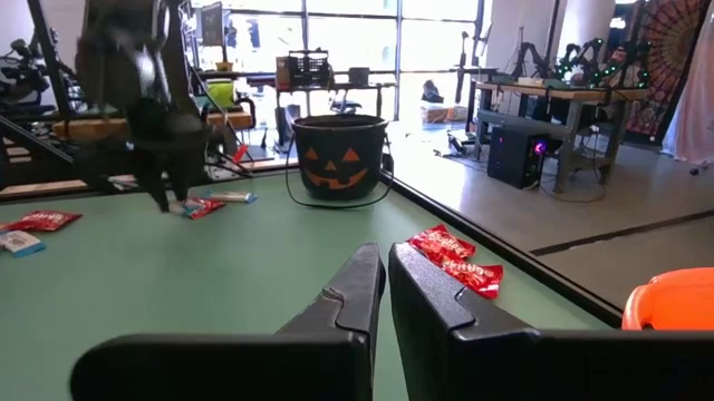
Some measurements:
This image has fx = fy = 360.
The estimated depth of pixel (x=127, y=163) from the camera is 42 cm.
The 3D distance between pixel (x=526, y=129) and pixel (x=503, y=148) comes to 27 cm.
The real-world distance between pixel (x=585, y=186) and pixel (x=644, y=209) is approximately 55 cm.
